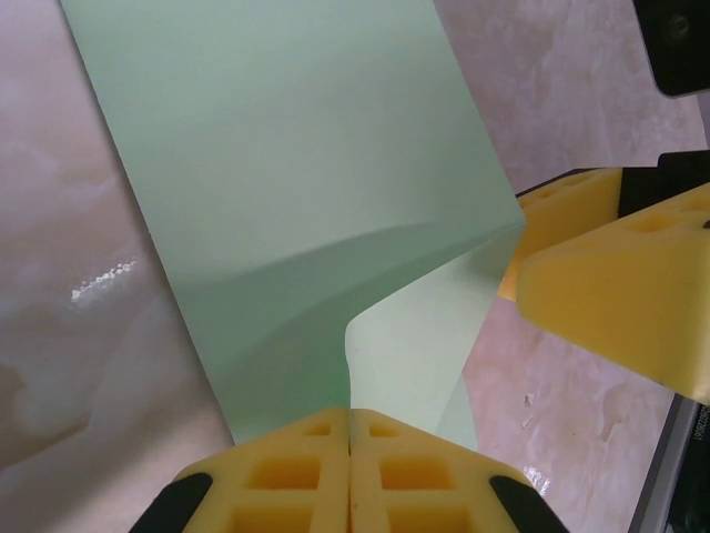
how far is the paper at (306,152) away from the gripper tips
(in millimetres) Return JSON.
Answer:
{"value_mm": 81}
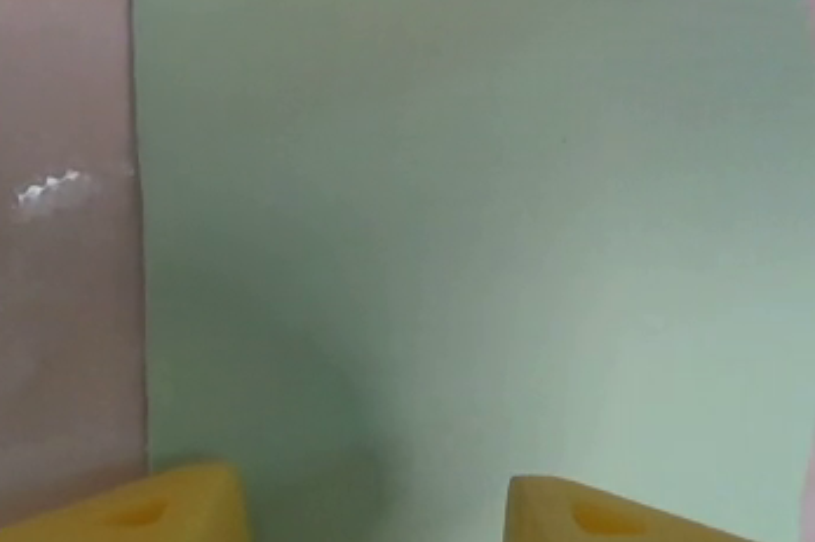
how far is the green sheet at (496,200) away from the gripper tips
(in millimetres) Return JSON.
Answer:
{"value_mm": 40}
